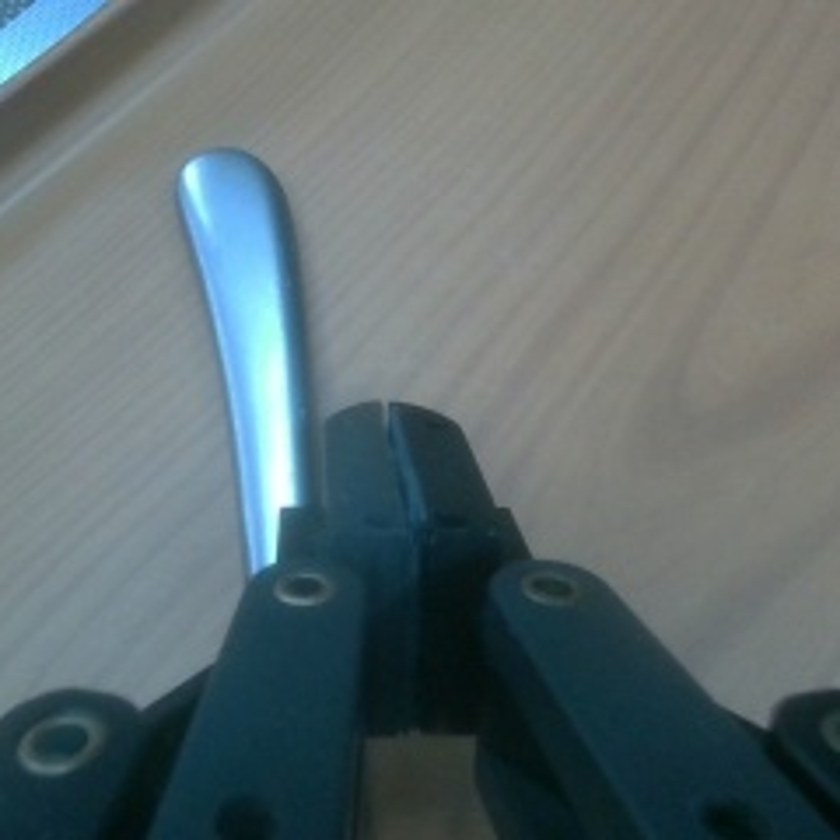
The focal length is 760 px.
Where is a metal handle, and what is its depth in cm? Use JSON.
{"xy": [232, 201], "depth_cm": 13.1}
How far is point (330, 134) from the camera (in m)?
0.140
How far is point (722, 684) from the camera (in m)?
0.106
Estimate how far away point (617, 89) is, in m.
0.144
